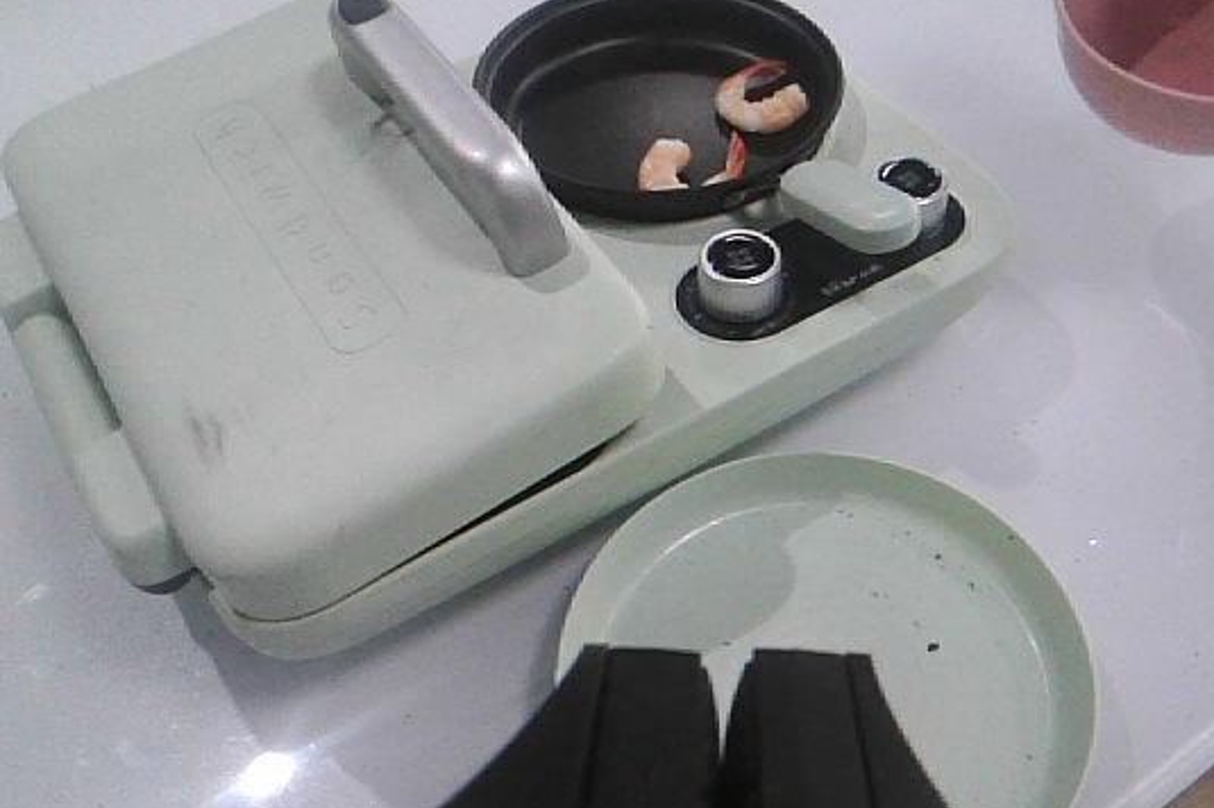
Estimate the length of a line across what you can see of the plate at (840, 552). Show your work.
Physical size ≈ 17.9 cm
Opposite edges: (628, 520), (1092, 734)
Size in the image = √((1092 - 628)² + (734 - 520)²) = 511 px
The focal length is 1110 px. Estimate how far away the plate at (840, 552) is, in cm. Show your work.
Distance from the camera = focal length × physical size / size in the image = 1110 × 17.9 / 511 = 38.9 cm
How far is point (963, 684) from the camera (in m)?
0.396
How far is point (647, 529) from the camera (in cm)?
42.2
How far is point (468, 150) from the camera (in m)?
0.357
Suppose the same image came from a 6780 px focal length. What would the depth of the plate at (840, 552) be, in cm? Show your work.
Distance from the camera = focal length × physical size / size in the image = 6780 × 17.9 / 511 = 237.5 cm
